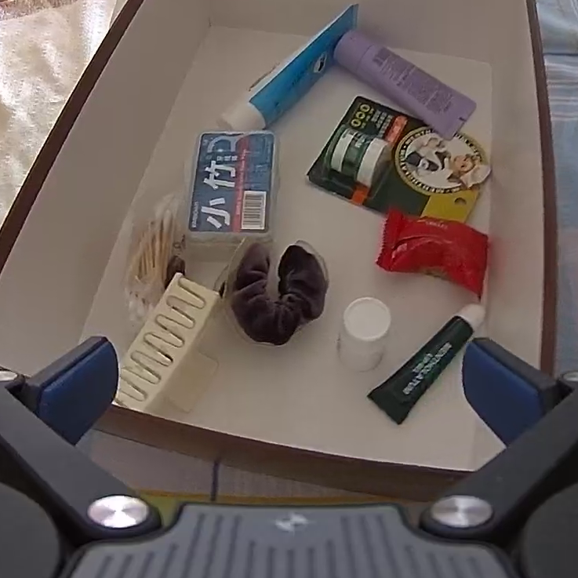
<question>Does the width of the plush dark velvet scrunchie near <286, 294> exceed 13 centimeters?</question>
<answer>No.</answer>
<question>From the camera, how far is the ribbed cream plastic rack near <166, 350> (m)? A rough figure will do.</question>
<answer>Roughly 0.29 meters.</answer>
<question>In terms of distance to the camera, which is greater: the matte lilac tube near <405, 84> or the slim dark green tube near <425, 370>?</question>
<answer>The matte lilac tube.</answer>
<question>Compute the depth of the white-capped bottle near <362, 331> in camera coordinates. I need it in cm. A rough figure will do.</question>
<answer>Roughly 29 centimeters.</answer>
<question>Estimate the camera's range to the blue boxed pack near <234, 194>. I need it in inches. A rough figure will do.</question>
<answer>Roughly 14 inches.</answer>
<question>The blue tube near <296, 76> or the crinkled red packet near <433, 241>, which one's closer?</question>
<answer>The crinkled red packet.</answer>
